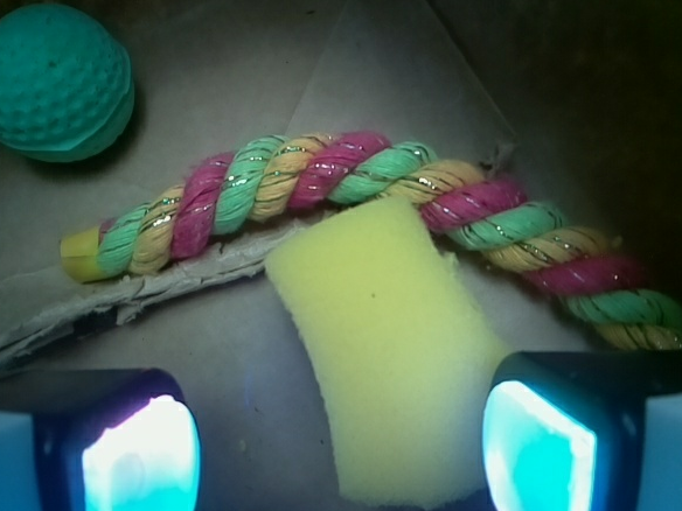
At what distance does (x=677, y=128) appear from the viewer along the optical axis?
0.261 ft

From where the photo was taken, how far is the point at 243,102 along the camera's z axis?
4.41 inches

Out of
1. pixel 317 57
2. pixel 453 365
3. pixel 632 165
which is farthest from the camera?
pixel 317 57

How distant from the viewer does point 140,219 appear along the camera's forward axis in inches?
3.39

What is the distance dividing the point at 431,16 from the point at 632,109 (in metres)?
0.065

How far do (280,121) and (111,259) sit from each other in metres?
0.059

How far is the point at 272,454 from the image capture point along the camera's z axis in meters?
0.094

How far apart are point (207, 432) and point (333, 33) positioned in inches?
4.75

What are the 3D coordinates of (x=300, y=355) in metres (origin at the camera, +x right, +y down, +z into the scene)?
(-0.010, 0.026, 0.099)

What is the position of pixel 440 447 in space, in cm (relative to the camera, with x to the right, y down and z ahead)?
(1.7, 3.3, 6.6)

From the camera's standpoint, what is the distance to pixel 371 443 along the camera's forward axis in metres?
0.066

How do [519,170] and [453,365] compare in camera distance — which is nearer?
[453,365]

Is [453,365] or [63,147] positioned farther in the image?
[63,147]

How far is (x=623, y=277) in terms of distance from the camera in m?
0.086

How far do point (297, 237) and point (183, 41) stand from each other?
0.092 m

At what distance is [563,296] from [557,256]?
1.1 cm

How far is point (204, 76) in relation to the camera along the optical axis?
11.4 cm

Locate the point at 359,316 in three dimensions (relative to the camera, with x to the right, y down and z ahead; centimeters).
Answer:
(0.3, 1.0, 6.5)

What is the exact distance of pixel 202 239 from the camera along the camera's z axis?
0.088 meters

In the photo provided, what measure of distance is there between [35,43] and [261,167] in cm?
6.2

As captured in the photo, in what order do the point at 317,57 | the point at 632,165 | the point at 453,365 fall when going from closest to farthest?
1. the point at 453,365
2. the point at 632,165
3. the point at 317,57

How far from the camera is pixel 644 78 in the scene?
0.268ft
